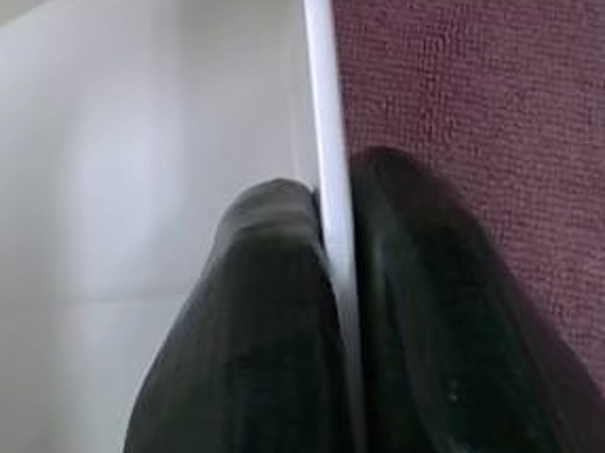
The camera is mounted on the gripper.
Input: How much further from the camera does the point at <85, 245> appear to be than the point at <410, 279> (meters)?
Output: Approximately 0.079 m.
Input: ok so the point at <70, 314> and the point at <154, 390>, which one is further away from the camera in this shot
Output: The more distant is the point at <70, 314>.
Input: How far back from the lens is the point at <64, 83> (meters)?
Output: Close to 0.159 m.
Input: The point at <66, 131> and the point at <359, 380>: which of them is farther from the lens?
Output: Looks like the point at <66, 131>.
